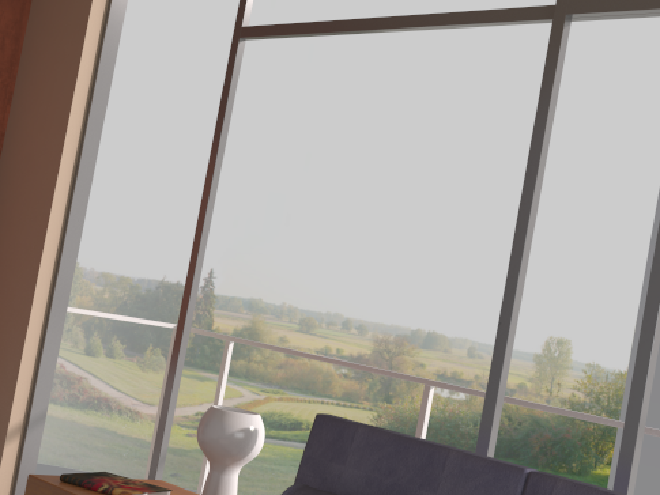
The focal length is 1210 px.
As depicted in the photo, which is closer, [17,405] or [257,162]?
[17,405]

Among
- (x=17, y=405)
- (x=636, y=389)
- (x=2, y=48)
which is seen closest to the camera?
(x=636, y=389)

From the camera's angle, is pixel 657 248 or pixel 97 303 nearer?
pixel 657 248

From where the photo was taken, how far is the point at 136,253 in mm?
22572

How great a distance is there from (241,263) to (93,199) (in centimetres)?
300

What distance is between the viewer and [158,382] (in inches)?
886

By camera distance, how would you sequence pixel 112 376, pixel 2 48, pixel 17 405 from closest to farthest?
pixel 17 405 < pixel 2 48 < pixel 112 376

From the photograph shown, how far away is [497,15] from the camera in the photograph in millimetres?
4193

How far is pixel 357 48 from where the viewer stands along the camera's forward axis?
75.8 feet

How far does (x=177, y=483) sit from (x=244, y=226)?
4961 millimetres

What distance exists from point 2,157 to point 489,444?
11.1ft

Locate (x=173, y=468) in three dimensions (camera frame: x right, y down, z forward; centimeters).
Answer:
(-292, 412, 2245)

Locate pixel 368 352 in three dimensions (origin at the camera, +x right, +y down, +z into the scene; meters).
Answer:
(0.72, 2.00, 22.87)

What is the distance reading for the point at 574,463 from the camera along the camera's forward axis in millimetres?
23116

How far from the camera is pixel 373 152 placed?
23040 mm

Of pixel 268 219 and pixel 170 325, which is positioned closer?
pixel 170 325

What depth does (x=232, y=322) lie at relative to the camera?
22662 millimetres

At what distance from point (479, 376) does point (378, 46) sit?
6587 mm

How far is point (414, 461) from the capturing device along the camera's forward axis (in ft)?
11.5

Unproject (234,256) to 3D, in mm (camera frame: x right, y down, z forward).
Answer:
(-1793, 169, 22726)

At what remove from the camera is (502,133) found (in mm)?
23286

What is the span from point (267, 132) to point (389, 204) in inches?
106

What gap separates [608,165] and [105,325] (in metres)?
10.1
